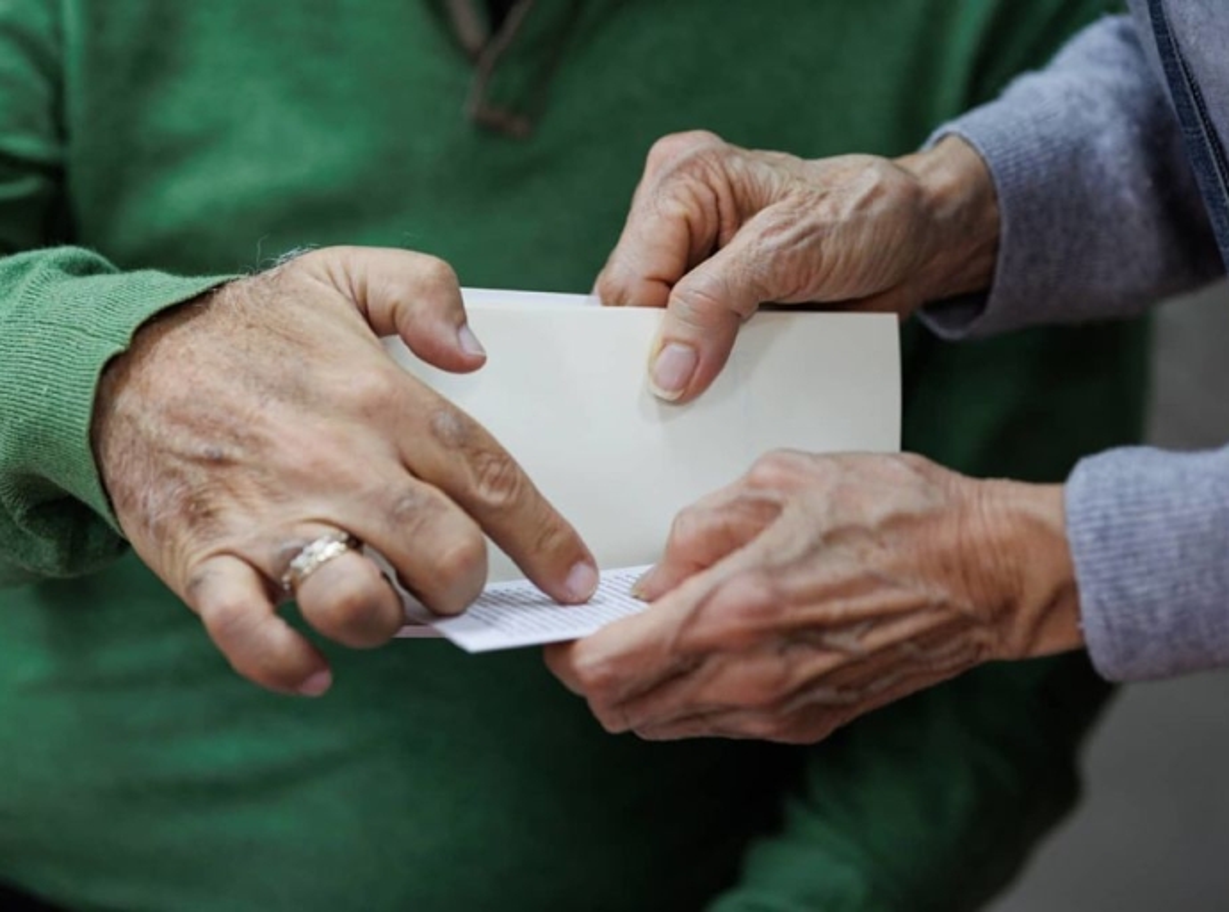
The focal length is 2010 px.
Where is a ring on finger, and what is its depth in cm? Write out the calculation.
Position in the image: (316, 558)
Edge pixels: (282, 583), (351, 535)
Apparent size = √((351 - 282)² + (583 - 535)²) = 84 px
Physical size ≈ 2.2 cm
Depth = focal length × physical size / apparent size = 2010 × 2.2 / 84 = 52.6 cm
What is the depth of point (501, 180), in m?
0.69
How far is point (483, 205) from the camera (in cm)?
69.0
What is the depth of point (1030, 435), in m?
0.74
